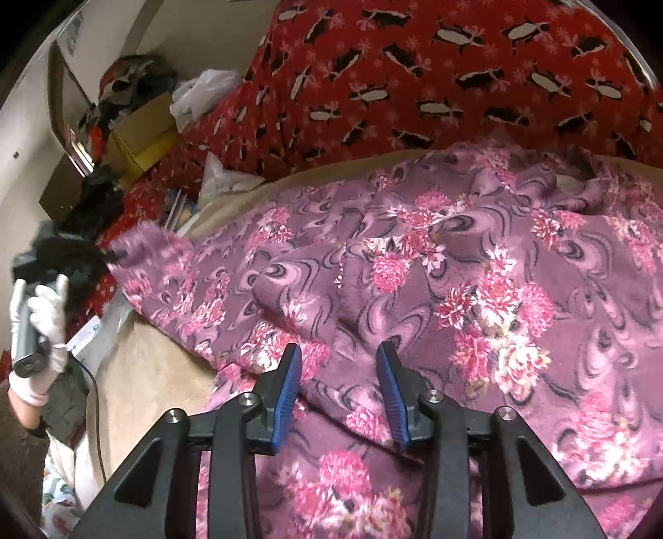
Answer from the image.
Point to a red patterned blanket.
<414, 83>
